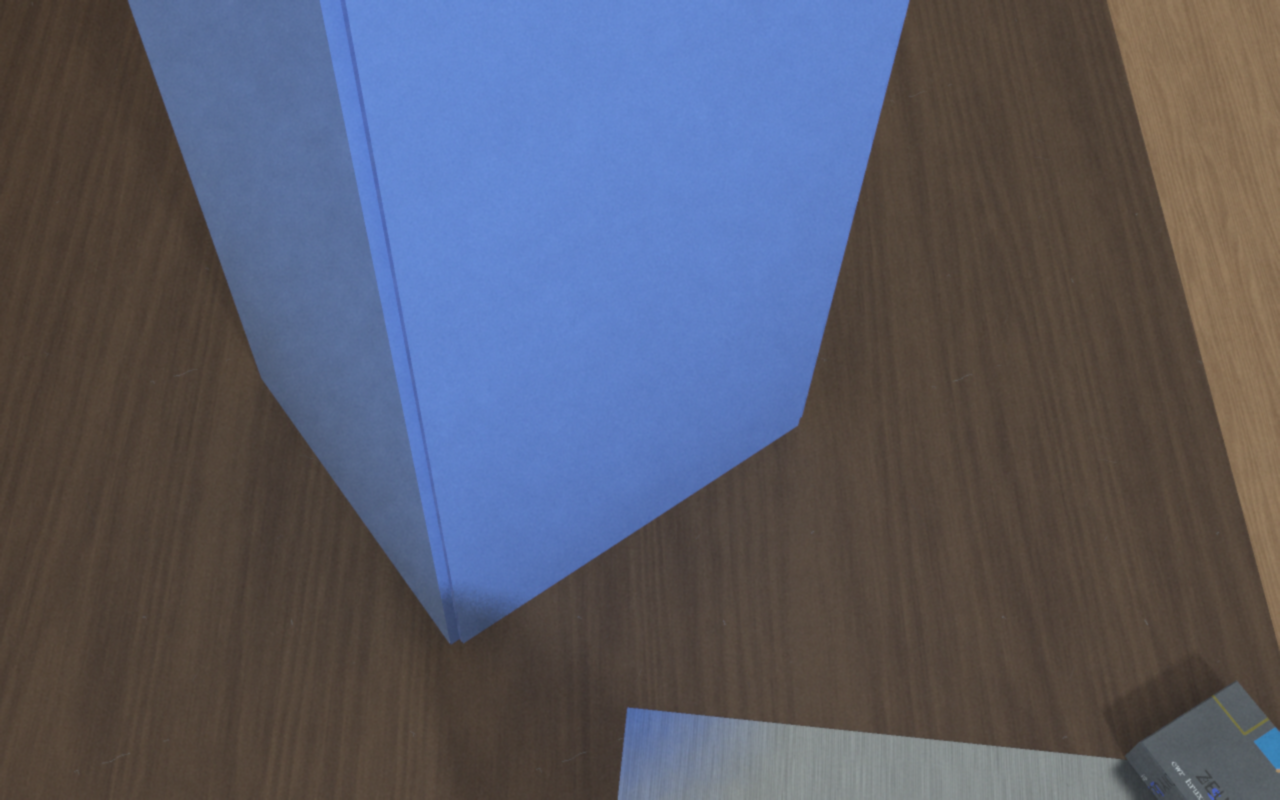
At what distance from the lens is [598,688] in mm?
809

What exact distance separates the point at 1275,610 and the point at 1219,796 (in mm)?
1168

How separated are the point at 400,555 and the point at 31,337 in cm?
30.9

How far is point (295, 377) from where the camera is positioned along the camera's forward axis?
0.792m

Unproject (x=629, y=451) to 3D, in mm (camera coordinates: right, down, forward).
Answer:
(-6, 28, 769)

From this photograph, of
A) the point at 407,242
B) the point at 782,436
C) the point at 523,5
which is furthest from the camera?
the point at 782,436

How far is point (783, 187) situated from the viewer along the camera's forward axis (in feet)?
2.158

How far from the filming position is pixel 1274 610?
1.815 meters

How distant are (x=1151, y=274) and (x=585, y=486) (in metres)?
0.456

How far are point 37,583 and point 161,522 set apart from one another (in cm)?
7.6

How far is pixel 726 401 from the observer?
2.633 feet

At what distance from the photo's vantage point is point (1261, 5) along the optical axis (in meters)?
2.401

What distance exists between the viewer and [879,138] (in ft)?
3.398

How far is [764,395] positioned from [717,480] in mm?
77

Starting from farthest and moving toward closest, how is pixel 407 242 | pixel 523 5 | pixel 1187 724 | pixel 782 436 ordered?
pixel 782 436 → pixel 1187 724 → pixel 407 242 → pixel 523 5

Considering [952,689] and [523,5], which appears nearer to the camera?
[523,5]

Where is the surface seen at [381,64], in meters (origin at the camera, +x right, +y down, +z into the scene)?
(-0.079, -0.103, 0.436)

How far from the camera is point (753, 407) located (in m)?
0.835

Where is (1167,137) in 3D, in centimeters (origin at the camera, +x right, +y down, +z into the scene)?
(82.8, -41.2, 223.6)

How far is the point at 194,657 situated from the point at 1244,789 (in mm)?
583

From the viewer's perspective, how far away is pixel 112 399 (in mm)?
897

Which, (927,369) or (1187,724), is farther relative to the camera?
(927,369)
